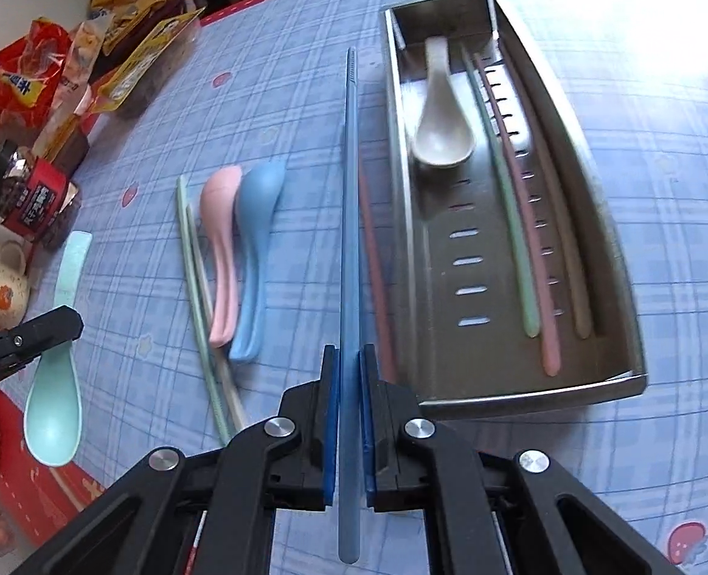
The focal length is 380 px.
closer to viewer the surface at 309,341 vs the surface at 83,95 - The surface at 309,341
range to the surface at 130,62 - 39.9 cm
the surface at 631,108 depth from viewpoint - 17.4 cm
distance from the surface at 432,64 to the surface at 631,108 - 14.1 cm
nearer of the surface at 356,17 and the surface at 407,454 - The surface at 407,454
